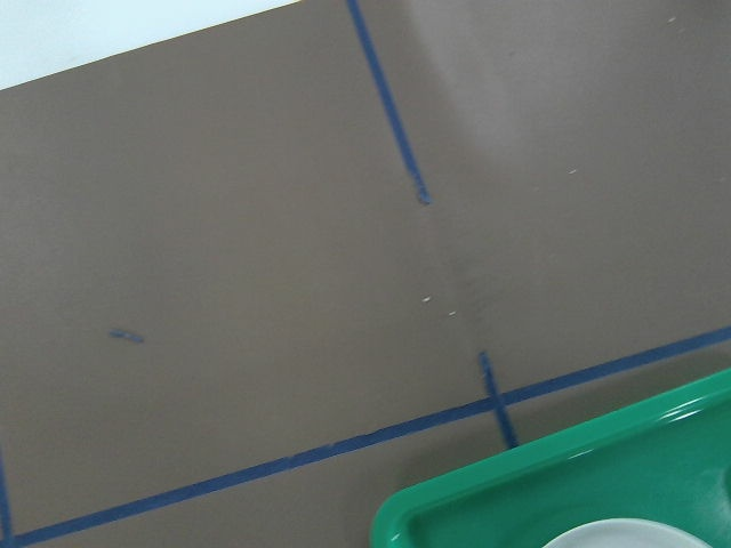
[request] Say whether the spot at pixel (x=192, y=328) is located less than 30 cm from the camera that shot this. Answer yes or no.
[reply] no
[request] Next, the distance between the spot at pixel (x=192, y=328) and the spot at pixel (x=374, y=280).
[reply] 157 mm
